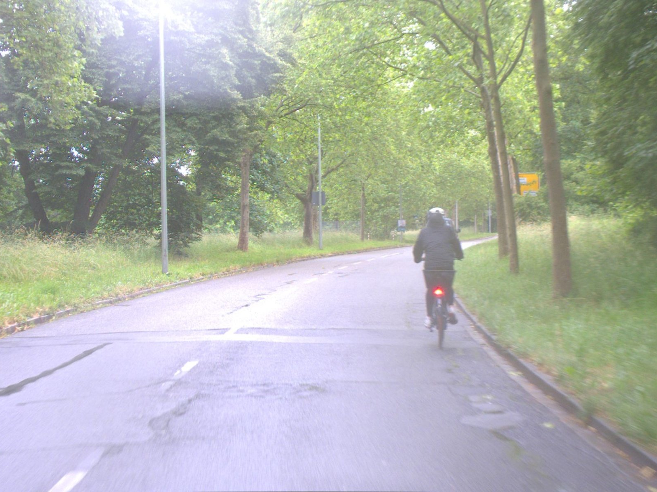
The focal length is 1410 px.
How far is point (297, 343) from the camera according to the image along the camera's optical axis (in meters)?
18.4

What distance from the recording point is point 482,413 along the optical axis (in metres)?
12.0

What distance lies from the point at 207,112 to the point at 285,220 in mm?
28608

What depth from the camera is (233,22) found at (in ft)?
163

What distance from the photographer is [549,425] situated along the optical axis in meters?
11.2

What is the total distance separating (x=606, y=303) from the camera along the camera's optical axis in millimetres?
21253

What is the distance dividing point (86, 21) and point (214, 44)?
14756mm

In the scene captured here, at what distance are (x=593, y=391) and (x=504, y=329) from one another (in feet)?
23.3

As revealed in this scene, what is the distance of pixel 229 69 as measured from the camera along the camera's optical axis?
160 feet

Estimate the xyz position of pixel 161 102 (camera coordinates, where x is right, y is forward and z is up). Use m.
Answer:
(-5.82, 48.86, 4.98)

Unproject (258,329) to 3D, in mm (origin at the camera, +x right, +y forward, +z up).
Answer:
(-1049, 20908, -1233)

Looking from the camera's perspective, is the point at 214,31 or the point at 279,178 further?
the point at 279,178

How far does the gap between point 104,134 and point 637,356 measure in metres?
35.6

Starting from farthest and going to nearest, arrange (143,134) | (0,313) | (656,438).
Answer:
(143,134)
(0,313)
(656,438)

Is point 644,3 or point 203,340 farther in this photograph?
point 644,3

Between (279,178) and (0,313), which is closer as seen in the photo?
(0,313)

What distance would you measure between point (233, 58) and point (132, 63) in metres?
3.49

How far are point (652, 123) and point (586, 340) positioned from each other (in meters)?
16.4

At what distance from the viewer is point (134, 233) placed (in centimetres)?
5611

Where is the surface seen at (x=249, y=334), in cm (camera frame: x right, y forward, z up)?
(-112, 1990, -124)

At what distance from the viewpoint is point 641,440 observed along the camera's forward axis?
30.9 ft

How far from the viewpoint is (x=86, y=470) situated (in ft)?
29.2

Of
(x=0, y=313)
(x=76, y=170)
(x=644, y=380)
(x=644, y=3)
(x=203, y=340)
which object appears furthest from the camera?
(x=76, y=170)
